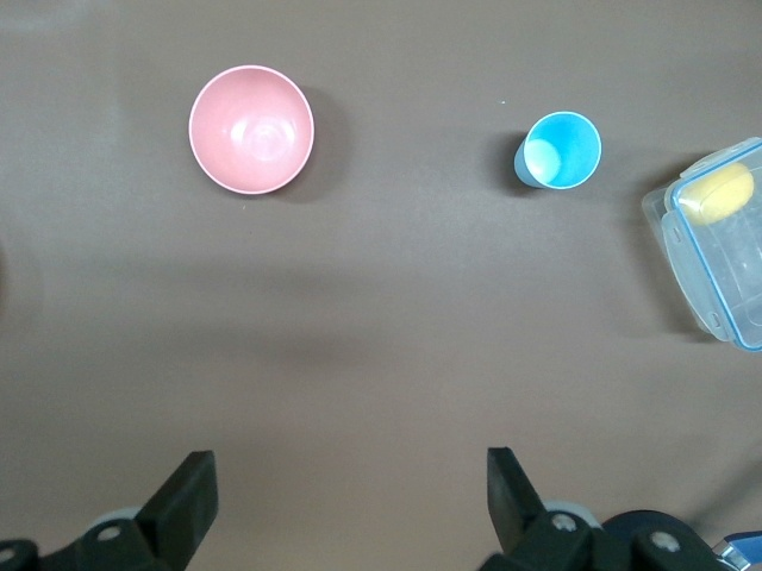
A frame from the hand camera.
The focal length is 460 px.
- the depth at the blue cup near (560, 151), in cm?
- Approximately 52.5 centimeters
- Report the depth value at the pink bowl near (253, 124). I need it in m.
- Approximately 0.532 meters
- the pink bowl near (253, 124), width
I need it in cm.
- Approximately 13.2 centimeters
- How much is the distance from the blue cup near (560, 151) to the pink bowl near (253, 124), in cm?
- Approximately 35.5 centimeters
